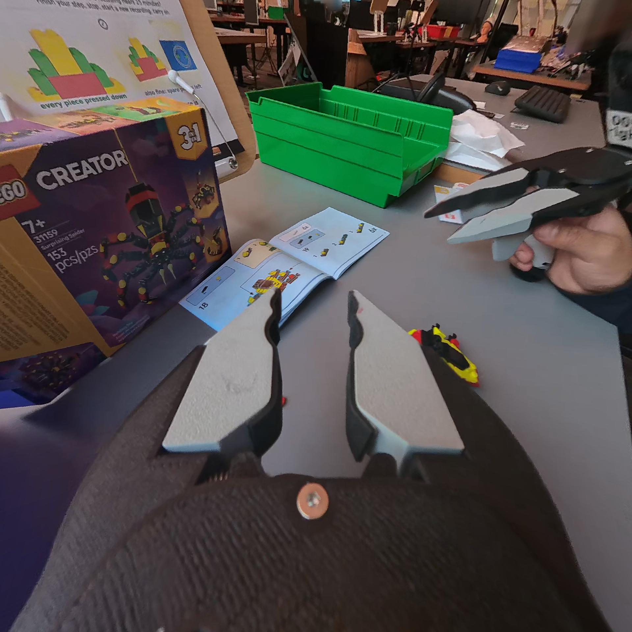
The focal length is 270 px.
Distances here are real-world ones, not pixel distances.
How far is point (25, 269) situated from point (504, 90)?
1508mm

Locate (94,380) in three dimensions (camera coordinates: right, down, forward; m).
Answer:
(-0.165, 0.048, 0.199)

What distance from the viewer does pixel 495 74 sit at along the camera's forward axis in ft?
6.29

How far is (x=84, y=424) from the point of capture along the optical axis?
0.583ft

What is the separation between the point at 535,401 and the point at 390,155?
12.83 inches

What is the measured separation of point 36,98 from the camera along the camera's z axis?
0.20 metres

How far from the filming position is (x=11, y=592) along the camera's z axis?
126 millimetres

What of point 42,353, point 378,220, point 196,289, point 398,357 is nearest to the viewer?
point 398,357

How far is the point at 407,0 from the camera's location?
2838 millimetres

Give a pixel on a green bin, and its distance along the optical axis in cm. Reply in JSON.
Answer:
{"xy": [349, 140], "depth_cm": 37.4}

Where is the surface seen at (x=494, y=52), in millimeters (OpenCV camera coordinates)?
(2649, -3914, 3933)

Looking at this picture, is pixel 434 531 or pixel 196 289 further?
pixel 196 289

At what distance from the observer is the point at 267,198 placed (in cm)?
41.0

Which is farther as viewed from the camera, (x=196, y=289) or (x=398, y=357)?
(x=196, y=289)

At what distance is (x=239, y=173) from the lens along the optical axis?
13.39 inches

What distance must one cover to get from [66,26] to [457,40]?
250.63 inches

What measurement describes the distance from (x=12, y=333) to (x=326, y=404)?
19.4 cm

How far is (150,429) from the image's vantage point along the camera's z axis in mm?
66
